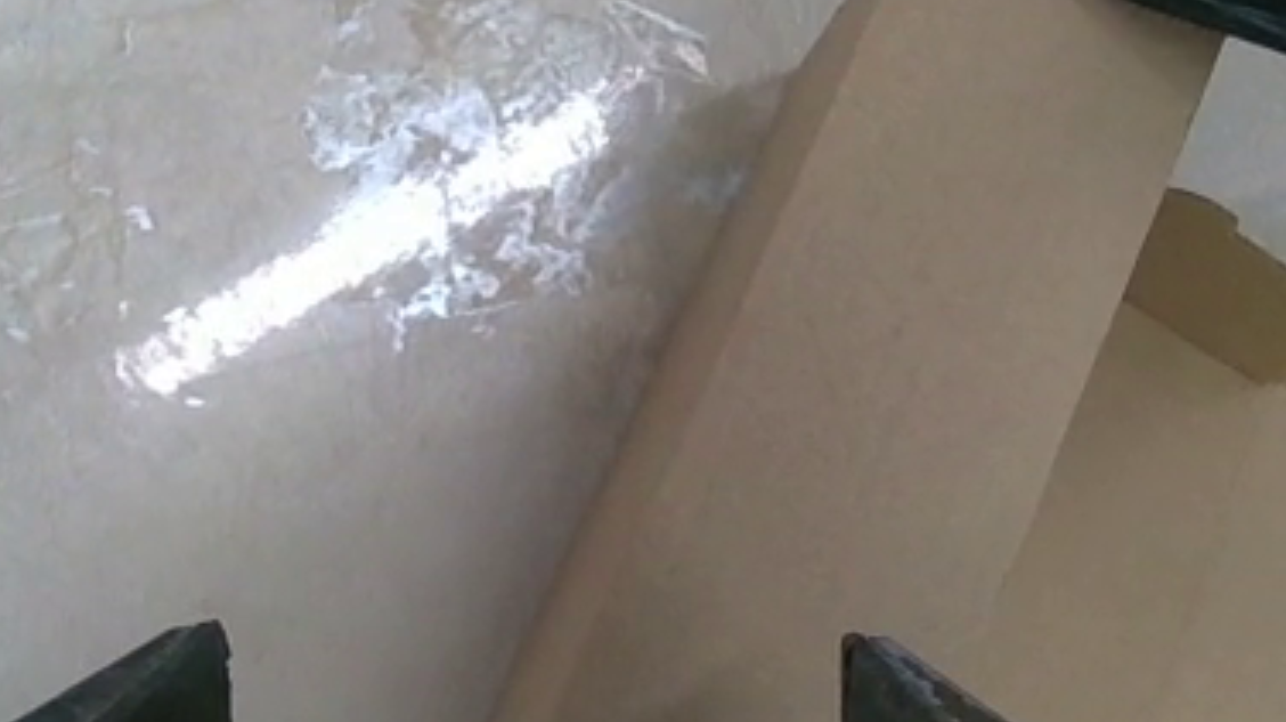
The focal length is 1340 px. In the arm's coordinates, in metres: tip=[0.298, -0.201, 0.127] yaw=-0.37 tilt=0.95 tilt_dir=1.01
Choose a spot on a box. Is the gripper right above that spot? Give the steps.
Box: pixel (986, 405)
Spot straight below the gripper: (401, 611)
Gap right in the picture ≈ 0.068 m
Gap up in the picture ≈ 0.032 m
Picture right, in the arm's axes = (cos(yaw), sin(yaw)) = (cos(-0.37), sin(-0.37)) = (0.932, -0.362)
Picture up, in the arm's axes = (-sin(yaw), cos(yaw)) = (0.362, 0.932)
Move = gap right * picture right + gap up * picture up = 0.068 * (0.932, -0.362) + 0.032 * (0.362, 0.932) = (0.075, 0.005) m
Goal = tip + move = (0.298, -0.201) + (0.075, 0.005) = (0.373, -0.196) m
Distance to move = sqrt(0.075^2 + 0.005^2) = 0.075 m
Lined up (within 0.02 m)? 0.075 >= 0.02, so no
